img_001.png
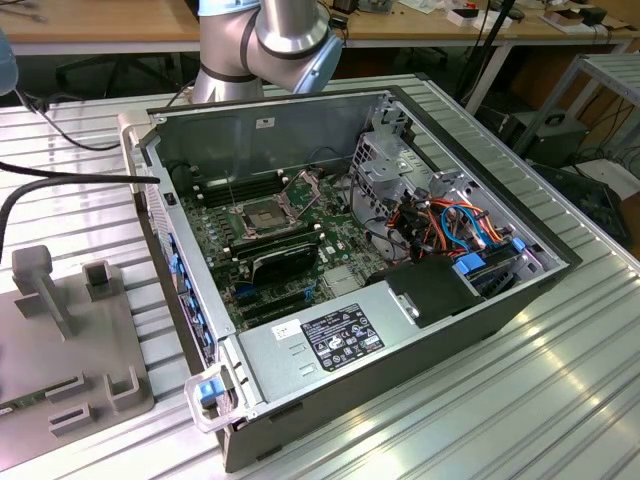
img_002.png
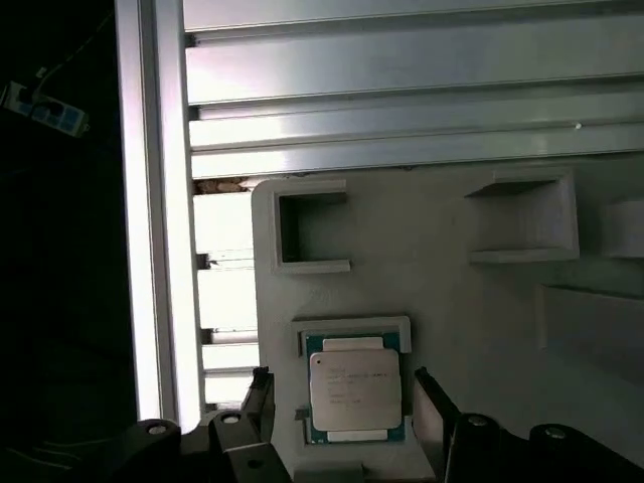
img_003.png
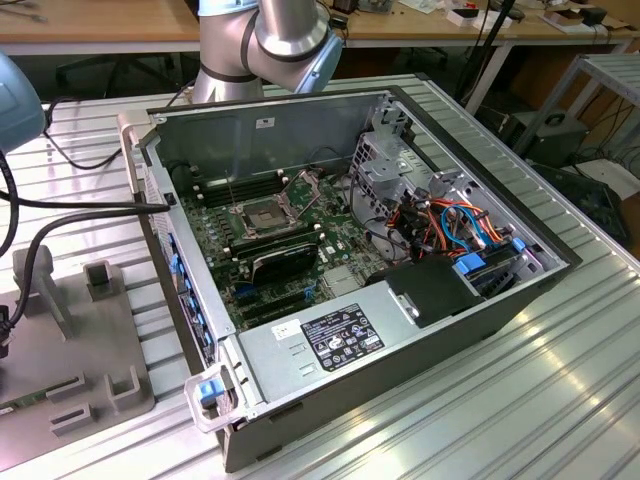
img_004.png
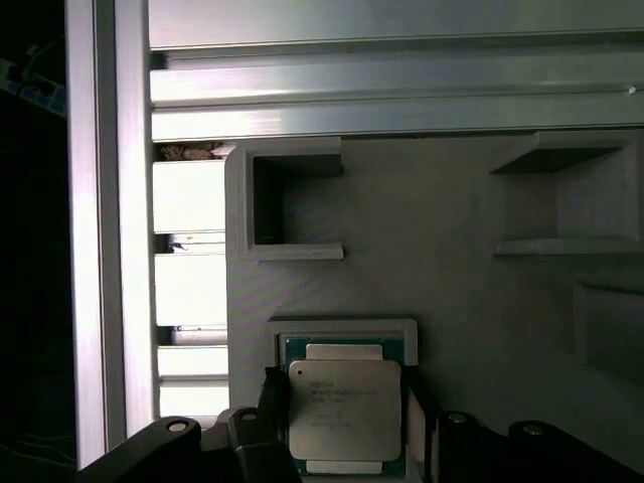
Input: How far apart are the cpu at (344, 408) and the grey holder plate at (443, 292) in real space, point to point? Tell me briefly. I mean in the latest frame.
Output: It's about 6.0 cm.
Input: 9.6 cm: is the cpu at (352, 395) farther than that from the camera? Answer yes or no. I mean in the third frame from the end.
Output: yes
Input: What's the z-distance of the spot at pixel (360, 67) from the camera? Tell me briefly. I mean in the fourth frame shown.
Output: I'd say 17.0 cm.
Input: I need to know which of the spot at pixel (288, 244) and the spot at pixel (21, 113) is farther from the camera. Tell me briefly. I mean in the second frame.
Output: Looks like the spot at pixel (21, 113).
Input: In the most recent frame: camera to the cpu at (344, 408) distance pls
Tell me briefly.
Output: Estimated at 15.0 cm.
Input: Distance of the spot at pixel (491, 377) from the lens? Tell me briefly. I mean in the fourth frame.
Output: 16.1 cm or so.
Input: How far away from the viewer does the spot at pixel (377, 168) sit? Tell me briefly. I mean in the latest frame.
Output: Approximately 16.3 cm.
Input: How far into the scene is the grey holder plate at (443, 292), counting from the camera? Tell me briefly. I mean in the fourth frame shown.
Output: About 16.1 cm from the camera.
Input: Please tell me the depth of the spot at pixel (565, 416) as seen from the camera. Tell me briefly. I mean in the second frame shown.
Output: It's roughly 19.9 cm from the lens.
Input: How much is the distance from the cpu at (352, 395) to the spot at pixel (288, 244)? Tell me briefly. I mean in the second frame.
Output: Around 7.8 cm, point to point.
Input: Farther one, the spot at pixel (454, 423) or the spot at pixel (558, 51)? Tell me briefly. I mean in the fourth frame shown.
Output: That would be the spot at pixel (558, 51).
